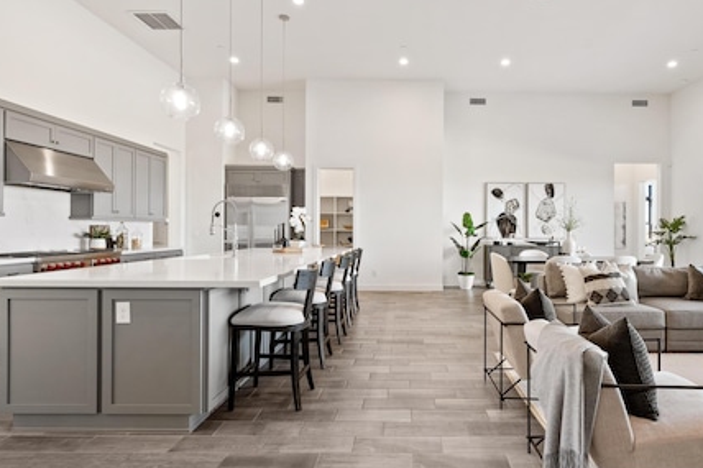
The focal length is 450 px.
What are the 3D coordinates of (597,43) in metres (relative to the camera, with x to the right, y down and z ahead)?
(3.69, -2.86, 6.27)

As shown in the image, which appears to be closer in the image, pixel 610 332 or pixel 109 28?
pixel 610 332

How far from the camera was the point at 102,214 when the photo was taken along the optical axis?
649 cm

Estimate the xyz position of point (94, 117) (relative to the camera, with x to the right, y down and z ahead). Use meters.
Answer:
(-3.33, -1.55, 6.43)

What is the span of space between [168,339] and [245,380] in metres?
0.92

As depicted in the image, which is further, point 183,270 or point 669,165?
point 669,165

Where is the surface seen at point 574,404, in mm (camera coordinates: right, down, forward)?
(858, 654, 1630)

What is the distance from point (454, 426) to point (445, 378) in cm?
86

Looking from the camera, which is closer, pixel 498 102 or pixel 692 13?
pixel 692 13

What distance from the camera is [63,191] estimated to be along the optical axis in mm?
6233

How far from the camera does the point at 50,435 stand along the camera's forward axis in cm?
288

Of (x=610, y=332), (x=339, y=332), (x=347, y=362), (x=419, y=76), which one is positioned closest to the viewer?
(x=610, y=332)

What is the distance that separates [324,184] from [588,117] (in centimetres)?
558

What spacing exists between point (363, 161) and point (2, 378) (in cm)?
628

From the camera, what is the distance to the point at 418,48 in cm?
678

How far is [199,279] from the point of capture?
2.77 meters

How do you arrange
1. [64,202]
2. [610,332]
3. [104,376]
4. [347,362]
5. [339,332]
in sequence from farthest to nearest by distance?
[64,202]
[339,332]
[347,362]
[104,376]
[610,332]

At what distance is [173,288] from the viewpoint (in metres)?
2.80

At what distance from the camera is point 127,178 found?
23.1 feet

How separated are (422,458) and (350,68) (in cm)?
675

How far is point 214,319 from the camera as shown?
292cm

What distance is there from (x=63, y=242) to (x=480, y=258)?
6.81 meters

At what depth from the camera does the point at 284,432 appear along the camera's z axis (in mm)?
2744
